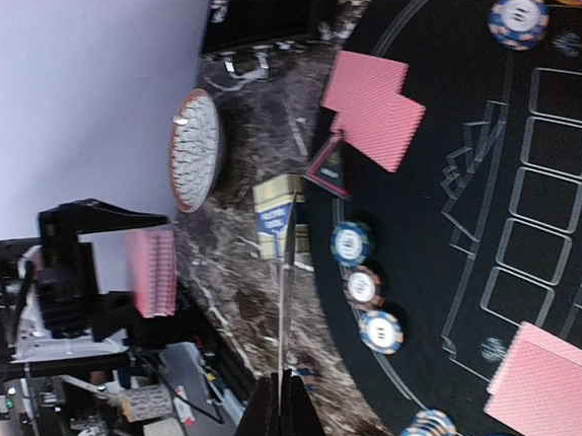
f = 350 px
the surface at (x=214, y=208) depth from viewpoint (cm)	55.5
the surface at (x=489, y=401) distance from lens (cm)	20.9
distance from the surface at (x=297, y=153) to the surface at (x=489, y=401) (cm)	31.3
